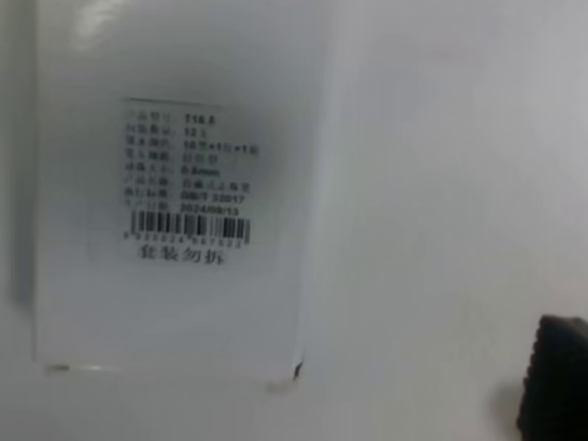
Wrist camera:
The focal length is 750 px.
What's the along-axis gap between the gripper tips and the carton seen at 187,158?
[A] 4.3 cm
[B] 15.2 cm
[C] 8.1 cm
C
